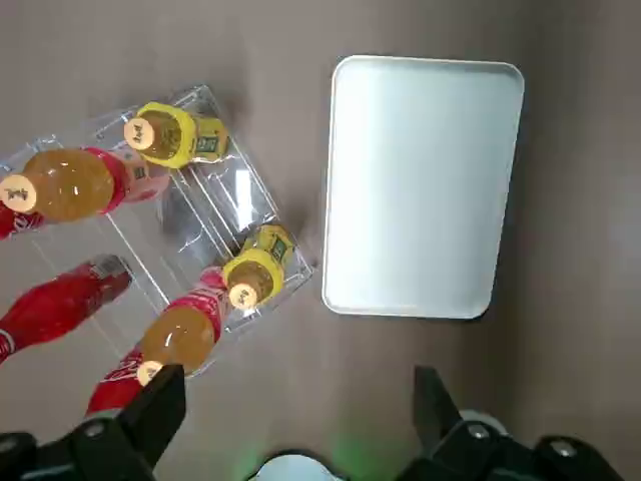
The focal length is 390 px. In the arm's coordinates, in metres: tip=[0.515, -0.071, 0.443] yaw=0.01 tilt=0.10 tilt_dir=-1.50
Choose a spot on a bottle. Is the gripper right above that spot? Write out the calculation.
Bottle: at (56, 306)
Going straight down, the gripper lands at: (319, 214)
Gap right in the picture ~ -0.236 m
Gap up in the picture ~ -0.047 m
Picture right, in the arm's axes = (cos(yaw), sin(yaw)) = (cos(0.01), sin(0.01)) = (1.000, 0.010)
Picture up, in the arm's axes = (-sin(yaw), cos(yaw)) = (-0.010, 1.000)
Move = gap right * picture right + gap up * picture up = -0.236 * (1.000, 0.010) + (-0.047) * (-0.010, 1.000) = (-0.236, -0.049) m
Goal = tip + move = (0.515, -0.071) + (-0.236, -0.049) = (0.279, -0.120) m
Distance to move = sqrt((-0.236)**2 + (-0.049)**2) = 0.241 m
Lined up (within 0.02 m)? 0.241 >= 0.02, so no
